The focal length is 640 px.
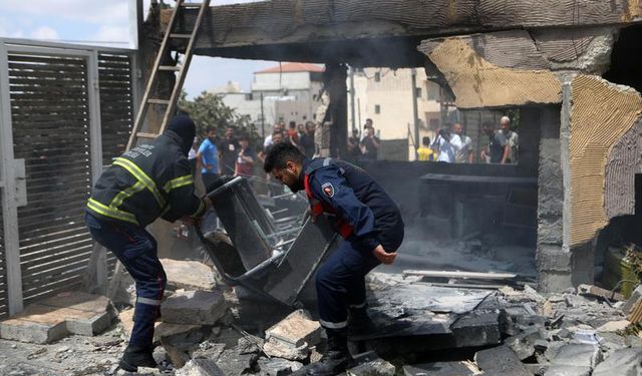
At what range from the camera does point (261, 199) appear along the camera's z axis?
29.2ft

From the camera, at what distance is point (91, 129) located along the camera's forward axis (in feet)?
22.6

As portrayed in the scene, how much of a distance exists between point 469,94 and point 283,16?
2.26m

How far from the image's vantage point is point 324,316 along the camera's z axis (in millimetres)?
4660

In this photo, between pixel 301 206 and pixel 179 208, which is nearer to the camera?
pixel 179 208

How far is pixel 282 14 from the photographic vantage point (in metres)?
7.11

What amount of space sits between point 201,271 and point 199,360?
6.67ft

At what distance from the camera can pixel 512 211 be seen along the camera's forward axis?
959 centimetres

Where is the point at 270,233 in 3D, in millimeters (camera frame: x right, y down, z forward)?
(-483, 430, 6070)

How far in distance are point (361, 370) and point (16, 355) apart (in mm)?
3044

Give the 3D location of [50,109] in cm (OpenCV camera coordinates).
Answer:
(-273, -79, 644)

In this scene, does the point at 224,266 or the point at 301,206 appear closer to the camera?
the point at 224,266

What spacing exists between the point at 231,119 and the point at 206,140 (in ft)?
39.4

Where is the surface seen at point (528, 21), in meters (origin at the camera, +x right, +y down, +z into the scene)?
(1.95, -1.57, 6.01)

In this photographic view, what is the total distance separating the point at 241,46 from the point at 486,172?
225 inches

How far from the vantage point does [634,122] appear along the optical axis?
598 centimetres

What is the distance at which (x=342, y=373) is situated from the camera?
4664 mm

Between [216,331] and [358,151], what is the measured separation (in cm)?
1077

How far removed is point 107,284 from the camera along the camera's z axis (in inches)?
278

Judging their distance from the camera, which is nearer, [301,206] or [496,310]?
[496,310]

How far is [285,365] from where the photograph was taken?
15.8ft

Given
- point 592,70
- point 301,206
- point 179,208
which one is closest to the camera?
point 179,208

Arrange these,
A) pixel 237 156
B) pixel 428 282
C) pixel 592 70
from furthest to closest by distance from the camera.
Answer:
pixel 237 156, pixel 428 282, pixel 592 70
